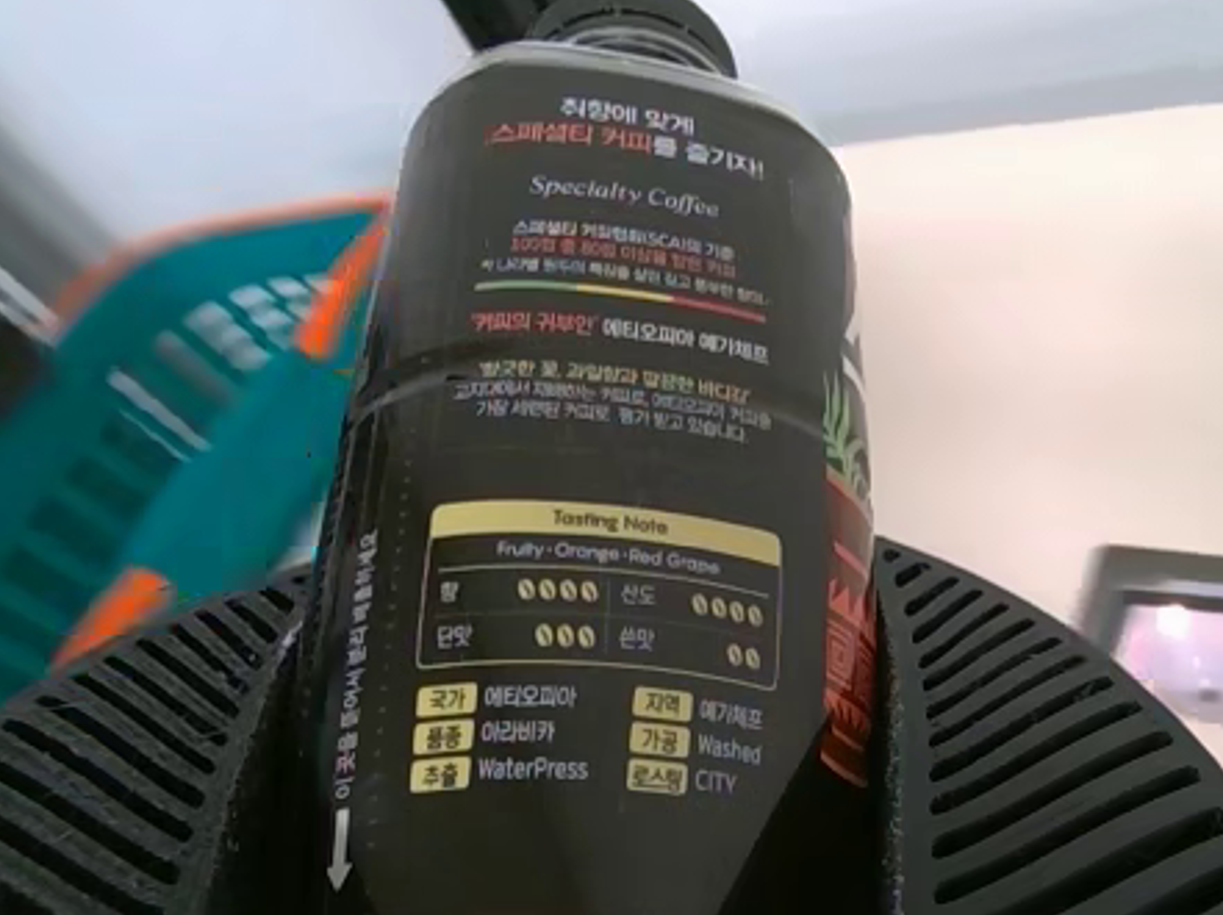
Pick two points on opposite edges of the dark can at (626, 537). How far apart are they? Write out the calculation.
Actual span ≈ 5.2 cm
Opposite edges: (332, 507), (870, 563)
Span in pixels = √((870 − 332)² + (563 − 507)²) = 541 px
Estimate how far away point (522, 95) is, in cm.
11.2
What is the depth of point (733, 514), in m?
0.10
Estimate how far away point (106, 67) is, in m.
0.80
